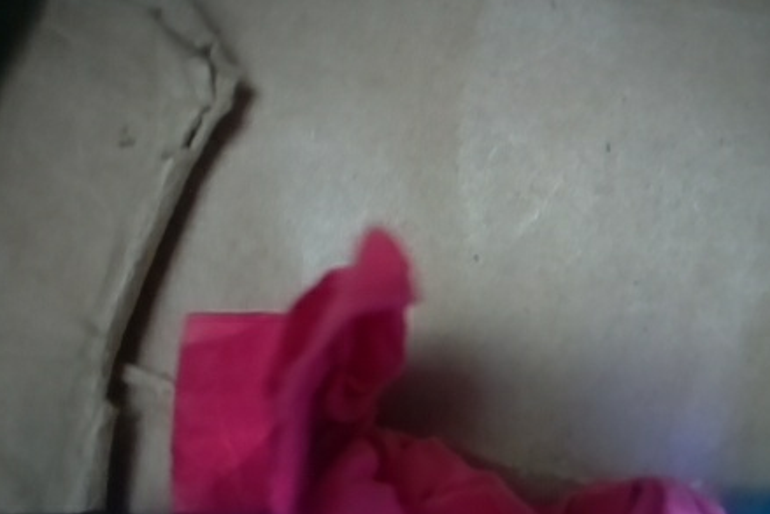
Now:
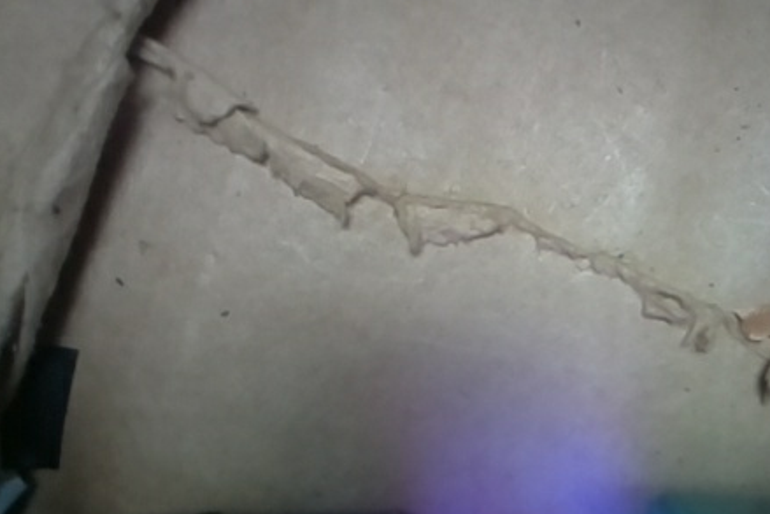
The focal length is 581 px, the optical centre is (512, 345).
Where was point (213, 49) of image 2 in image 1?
[184, 359]
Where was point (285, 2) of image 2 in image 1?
[231, 307]
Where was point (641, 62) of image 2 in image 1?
[540, 286]
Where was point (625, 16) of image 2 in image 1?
[517, 248]
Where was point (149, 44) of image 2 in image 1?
[134, 366]
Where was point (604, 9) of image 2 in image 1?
[497, 246]
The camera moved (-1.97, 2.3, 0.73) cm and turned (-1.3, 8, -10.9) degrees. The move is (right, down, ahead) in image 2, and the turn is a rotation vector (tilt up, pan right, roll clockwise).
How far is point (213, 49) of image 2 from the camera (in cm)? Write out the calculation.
Same point in image 1: (184, 359)
Lens distortion: too large to triangulate
Estimated depth ≈ 6.0 cm
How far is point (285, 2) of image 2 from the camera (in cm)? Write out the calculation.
Same point in image 1: (231, 307)
Lens distortion: too large to triangulate
Estimated depth ≈ 6.0 cm
